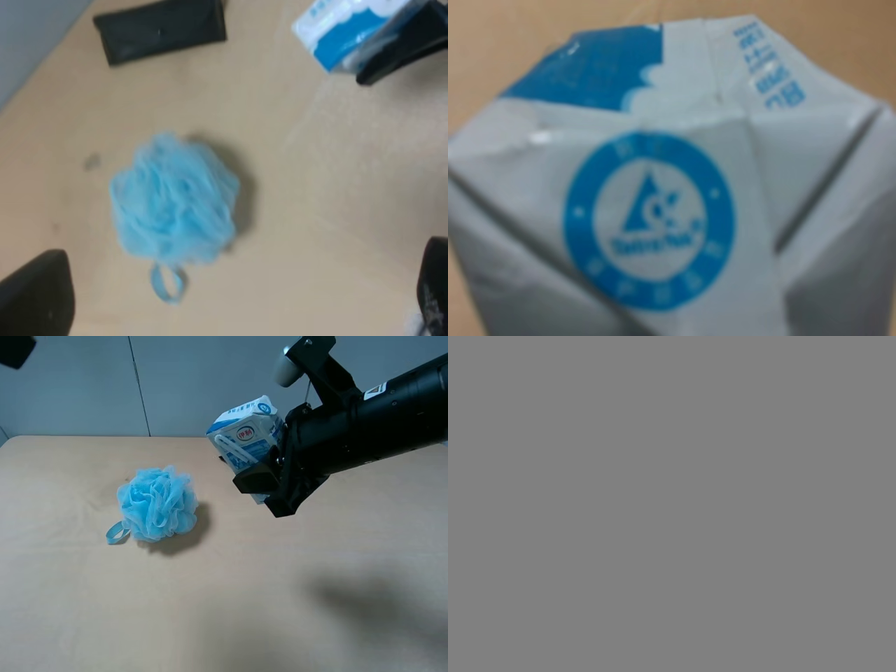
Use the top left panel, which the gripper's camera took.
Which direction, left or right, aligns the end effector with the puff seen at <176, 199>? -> Left
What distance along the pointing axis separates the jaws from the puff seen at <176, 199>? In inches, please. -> 10.5 in
